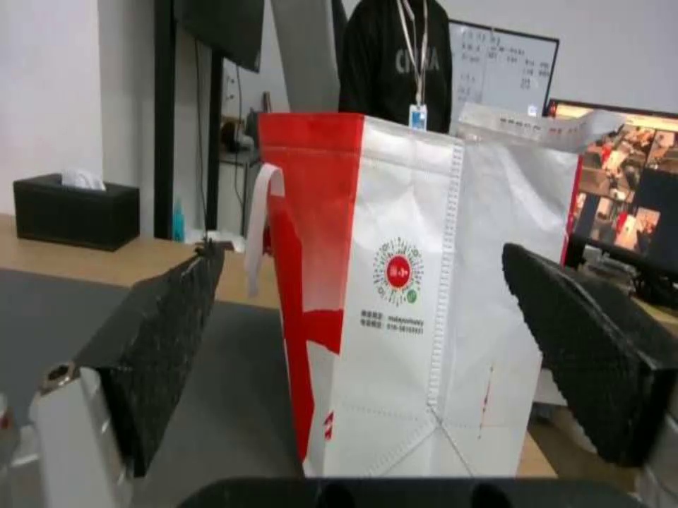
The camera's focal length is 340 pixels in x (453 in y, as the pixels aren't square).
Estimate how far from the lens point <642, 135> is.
Roughly 111.7 centimetres.
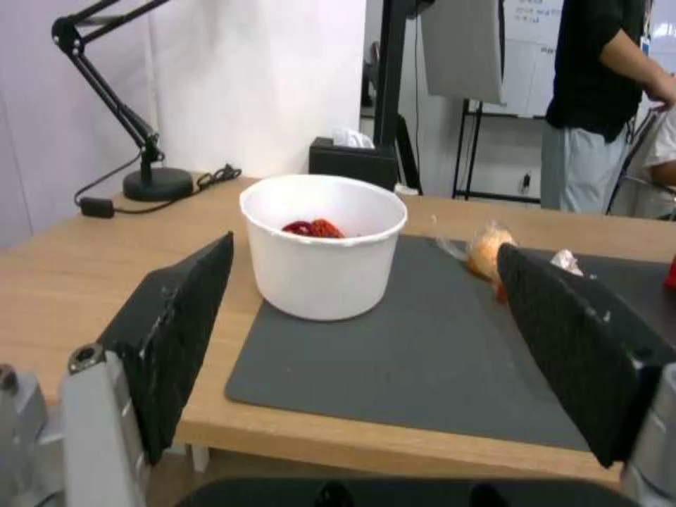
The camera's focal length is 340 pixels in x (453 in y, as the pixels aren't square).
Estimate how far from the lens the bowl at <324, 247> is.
Roughly 38.1 centimetres.
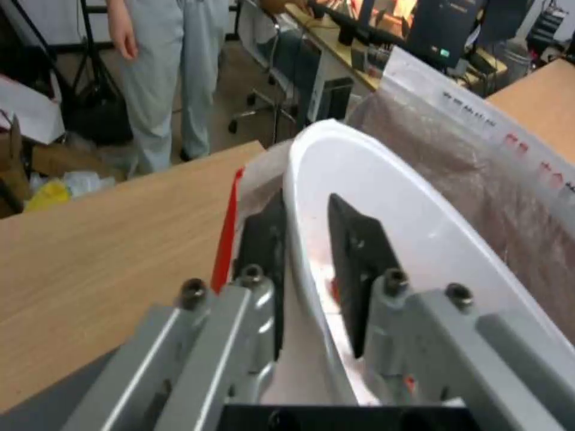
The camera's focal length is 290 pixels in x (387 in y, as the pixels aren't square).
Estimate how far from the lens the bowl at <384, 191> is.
Roughly 21.9 centimetres.
